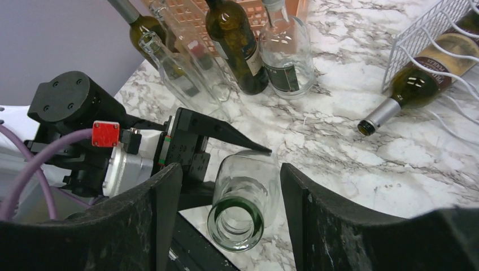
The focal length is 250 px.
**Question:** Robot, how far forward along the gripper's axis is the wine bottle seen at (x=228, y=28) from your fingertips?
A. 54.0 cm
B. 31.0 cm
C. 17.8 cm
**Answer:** B

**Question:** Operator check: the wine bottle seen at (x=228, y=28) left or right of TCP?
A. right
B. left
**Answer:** B

